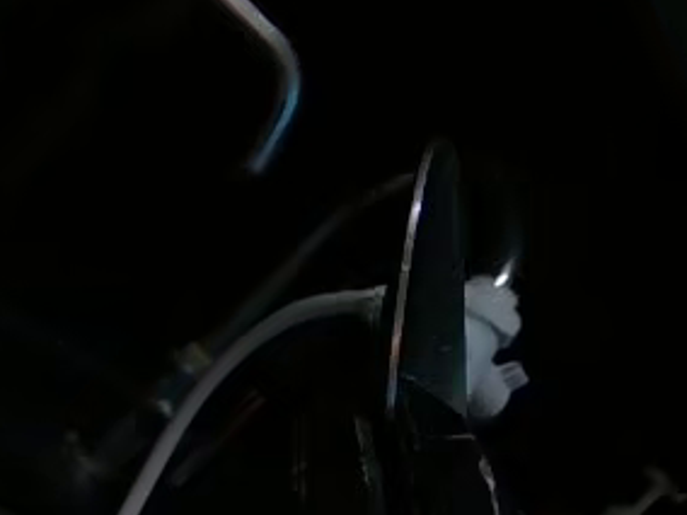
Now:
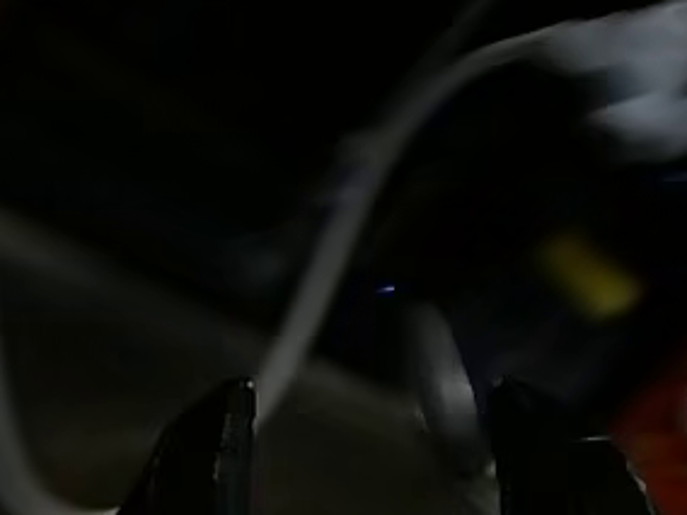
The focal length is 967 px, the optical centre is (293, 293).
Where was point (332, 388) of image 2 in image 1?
out of view
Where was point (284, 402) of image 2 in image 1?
out of view
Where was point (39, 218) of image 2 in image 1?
out of view
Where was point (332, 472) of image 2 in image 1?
out of view
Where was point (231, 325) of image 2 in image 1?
out of view
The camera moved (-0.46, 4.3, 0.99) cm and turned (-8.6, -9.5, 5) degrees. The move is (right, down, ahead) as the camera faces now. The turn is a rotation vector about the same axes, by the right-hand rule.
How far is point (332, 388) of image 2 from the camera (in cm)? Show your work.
Same point in image 1: out of view, so can't triangulate
Depth by eye ≈ 60.8 cm
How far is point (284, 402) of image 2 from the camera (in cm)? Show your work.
Same point in image 1: out of view, so can't triangulate
Depth by eye ≈ 58.7 cm
